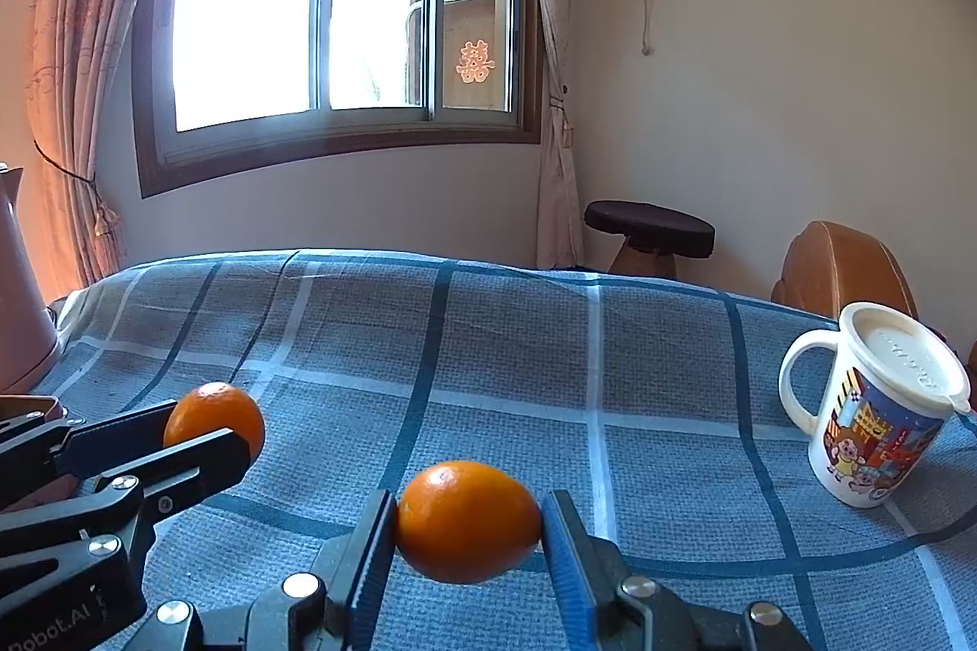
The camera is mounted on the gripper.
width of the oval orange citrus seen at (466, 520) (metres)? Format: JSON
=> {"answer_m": 0.038}
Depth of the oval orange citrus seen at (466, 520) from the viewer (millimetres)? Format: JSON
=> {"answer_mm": 106}
